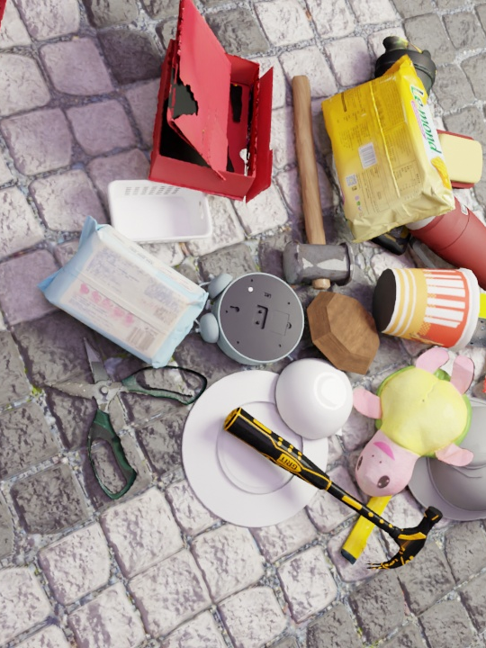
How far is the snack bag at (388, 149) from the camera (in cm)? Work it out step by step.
Endpoints: (367, 81), (406, 226)
Actual size ≈ 21.5 cm
Size in the image = sqrt((406 - 367)^2 + (226 - 81)^2) = 150 px
Focal length ≈ 830 px
Distance from the camera = focal length * actual size / size in the image = 830 * 21.5 / 150 = 119.0 cm
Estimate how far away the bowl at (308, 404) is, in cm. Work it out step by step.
Endpoints: (313, 358), (313, 440)
Actual size ≈ 11.1 cm
Size in the image = 440 - 358 = 82 px
Distance from the camera = focal length * actual size / size in the image = 830 * 11.1 / 82 = 112.4 cm
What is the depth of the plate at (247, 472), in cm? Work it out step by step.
Endpoints: (254, 369), (254, 527)
Actual size ≈ 21.0 cm
Size in the image = 527 - 369 = 158 px
Distance from the camera = focal length * actual size / size in the image = 830 * 21.0 / 158 = 110.3 cm
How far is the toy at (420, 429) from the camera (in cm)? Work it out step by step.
Endpoints: (468, 357), (364, 493)
Actual size ≈ 24.0 cm
Size in the image = sqrt((468 - 364)^2 + (493 - 357)^2) = 171 px
Distance from the camera = focal length * actual size / size in the image = 830 * 24.0 / 171 = 116.5 cm
